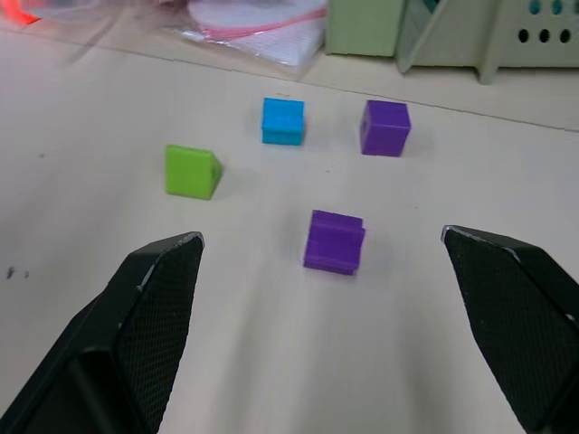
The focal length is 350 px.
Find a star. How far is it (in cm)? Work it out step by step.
Pixel: (333, 241)
Edge pixels: (329, 272), (340, 214)
Apparent span = √((340 - 329)² + (272 - 214)²) = 59 px
Actual span ≈ 3.3 cm
Distance from the camera = focal length · actual span / apparent span = 350 · 3.3 / 59 = 19.6 cm
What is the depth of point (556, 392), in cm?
6.1
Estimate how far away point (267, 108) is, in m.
0.252
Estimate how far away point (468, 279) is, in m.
0.091
